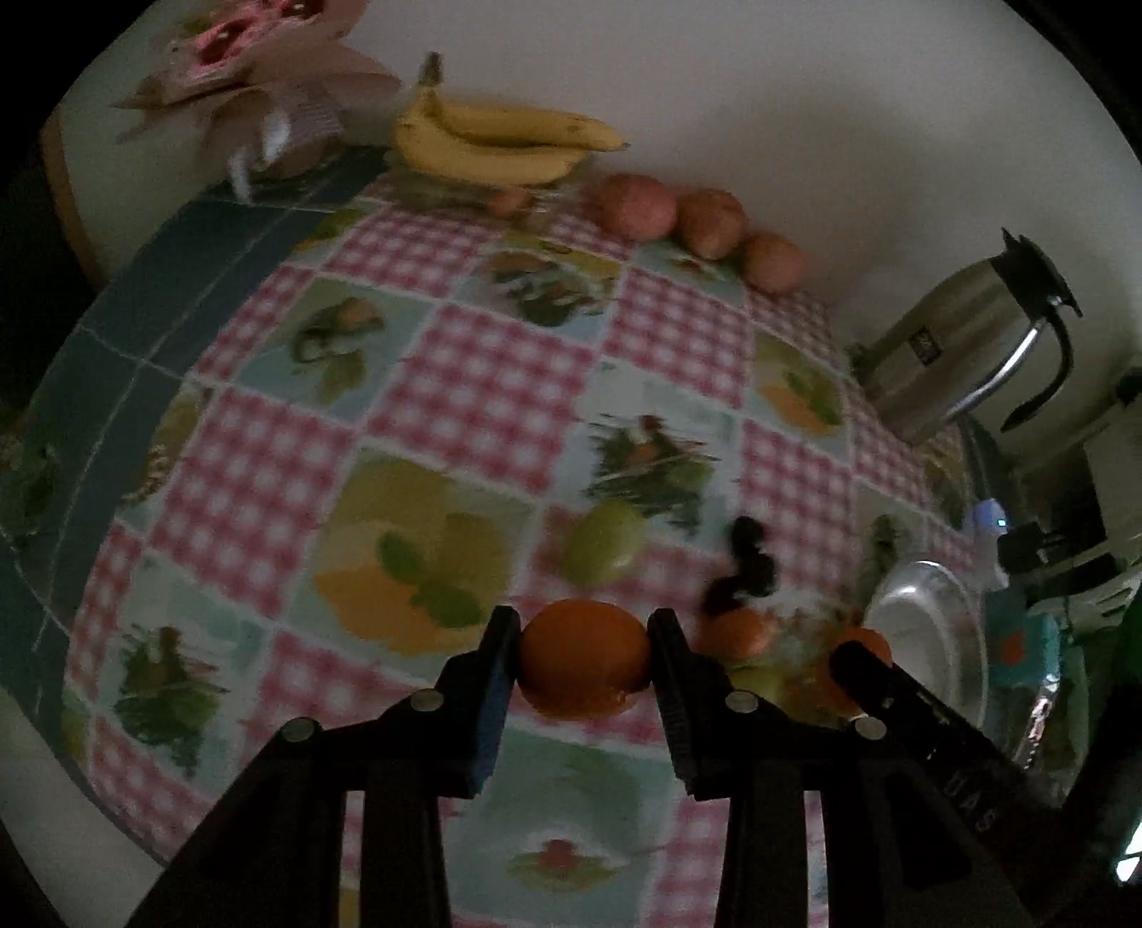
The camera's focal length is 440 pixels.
**Measure longest side of the green fruit near [608, 536]. [inches] Reply in plain English.**
Roughly 2.0 inches.

**How wide must the gripper open to fit around the green fruit near [608, 536] in inches? Reply in plain English.**
Somewhere near 1.4 inches.

**Need to know the nearer one: the orange near [584, 652] or the green fruit near [608, 536]. Reply in plain English.**
It's the orange.

